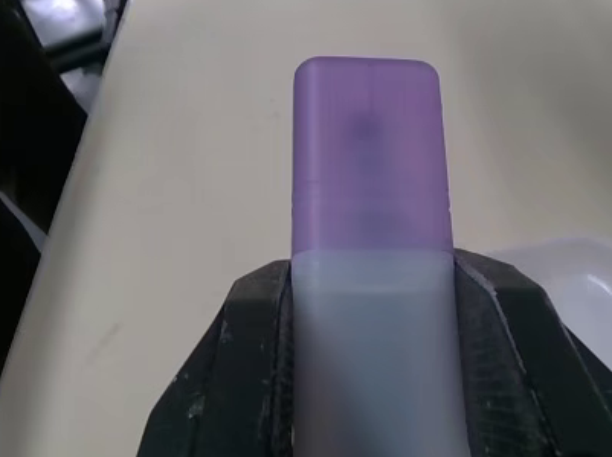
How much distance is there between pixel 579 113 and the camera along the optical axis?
0.693 ft

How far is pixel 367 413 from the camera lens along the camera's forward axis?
0.082m

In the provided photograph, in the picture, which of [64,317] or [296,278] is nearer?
[296,278]

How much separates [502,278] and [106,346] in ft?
0.572

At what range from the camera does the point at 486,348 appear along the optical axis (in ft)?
0.250

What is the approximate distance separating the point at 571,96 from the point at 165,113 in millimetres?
180

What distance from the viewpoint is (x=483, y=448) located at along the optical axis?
0.246 feet

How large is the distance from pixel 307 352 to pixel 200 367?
1.9 centimetres

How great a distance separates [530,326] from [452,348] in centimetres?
1.7

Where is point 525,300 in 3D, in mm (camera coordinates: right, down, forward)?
(27, 9, 75)

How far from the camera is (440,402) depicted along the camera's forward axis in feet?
0.272

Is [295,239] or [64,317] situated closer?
[295,239]

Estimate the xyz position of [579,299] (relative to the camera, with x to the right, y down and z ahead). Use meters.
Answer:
(0.078, 0.020, 0.171)

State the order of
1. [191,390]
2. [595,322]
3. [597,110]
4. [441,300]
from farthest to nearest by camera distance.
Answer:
[597,110], [595,322], [441,300], [191,390]

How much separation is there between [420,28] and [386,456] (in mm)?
223

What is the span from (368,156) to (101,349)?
0.162 m

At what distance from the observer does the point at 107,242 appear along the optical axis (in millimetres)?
251

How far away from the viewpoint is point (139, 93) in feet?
1.008

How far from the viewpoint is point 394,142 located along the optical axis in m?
0.095

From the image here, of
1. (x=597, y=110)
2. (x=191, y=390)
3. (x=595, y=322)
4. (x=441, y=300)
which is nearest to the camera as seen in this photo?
(x=191, y=390)

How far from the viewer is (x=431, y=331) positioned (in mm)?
85

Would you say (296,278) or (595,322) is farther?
(595,322)

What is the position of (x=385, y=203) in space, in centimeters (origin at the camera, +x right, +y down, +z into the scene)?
(1.2, -0.4, 9.1)
